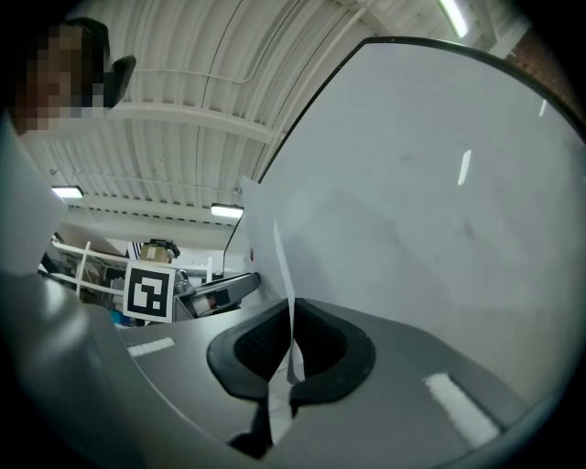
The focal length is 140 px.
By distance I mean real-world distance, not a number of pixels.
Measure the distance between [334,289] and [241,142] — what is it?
170.6cm

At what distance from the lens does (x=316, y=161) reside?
199 millimetres

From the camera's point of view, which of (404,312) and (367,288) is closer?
(404,312)

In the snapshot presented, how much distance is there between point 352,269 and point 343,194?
0.083 metres

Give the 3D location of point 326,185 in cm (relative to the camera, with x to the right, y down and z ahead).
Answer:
(4.3, -6.1, 17.5)

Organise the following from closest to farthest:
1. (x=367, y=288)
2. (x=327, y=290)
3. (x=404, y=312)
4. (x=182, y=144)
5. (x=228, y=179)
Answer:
(x=404, y=312), (x=367, y=288), (x=327, y=290), (x=182, y=144), (x=228, y=179)

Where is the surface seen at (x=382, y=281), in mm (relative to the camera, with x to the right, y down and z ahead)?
(75, 43, 101)

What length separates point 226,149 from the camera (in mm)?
1360

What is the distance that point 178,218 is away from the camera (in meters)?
2.197

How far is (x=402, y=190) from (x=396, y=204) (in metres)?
0.013

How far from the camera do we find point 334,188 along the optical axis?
16.2cm

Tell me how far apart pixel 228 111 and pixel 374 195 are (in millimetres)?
1601

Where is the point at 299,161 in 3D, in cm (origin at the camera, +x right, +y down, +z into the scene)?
(1.0, -13.0, 23.9)

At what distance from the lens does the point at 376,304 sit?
0.101 metres

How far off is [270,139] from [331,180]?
1.363 m

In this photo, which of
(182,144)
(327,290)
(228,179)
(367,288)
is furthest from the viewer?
(228,179)

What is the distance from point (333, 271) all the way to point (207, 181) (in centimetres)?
211.1

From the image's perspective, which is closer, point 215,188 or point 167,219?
point 215,188

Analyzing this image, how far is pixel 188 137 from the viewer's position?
3.602 feet

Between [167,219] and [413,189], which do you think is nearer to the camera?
[413,189]

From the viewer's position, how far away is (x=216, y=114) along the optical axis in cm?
93.7

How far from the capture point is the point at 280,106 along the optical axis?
41.67 inches

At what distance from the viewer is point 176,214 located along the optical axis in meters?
1.961
